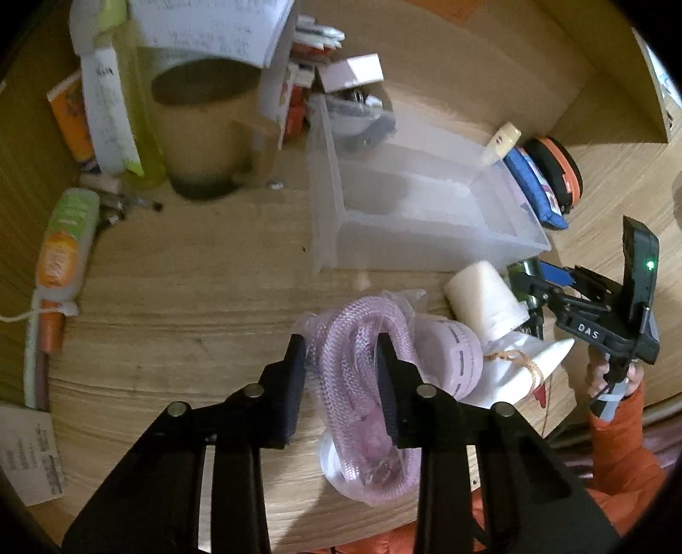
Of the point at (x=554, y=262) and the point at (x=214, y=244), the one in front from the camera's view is the point at (x=214, y=244).
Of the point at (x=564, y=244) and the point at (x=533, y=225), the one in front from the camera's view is the point at (x=533, y=225).
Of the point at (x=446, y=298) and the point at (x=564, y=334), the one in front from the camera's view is the point at (x=446, y=298).
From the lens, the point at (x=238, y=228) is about 21.3 cm away.
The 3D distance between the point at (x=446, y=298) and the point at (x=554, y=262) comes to 30.0 cm.
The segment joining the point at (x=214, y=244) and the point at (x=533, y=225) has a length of 34.0 cm.
